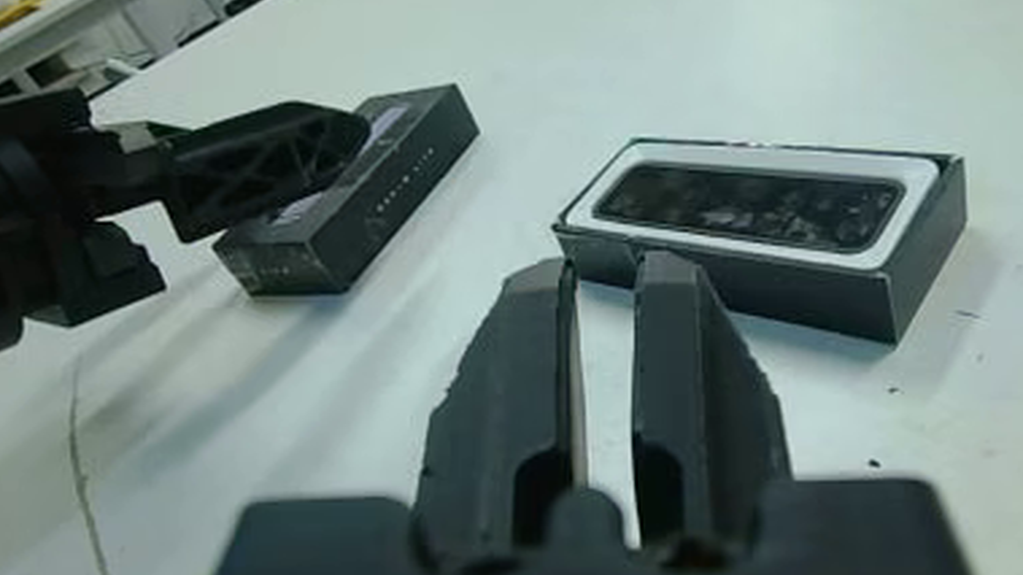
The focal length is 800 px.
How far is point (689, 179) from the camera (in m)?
0.234
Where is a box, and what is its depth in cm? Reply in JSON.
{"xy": [306, 249], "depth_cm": 28.7}
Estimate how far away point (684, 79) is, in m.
0.336
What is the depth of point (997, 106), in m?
0.248
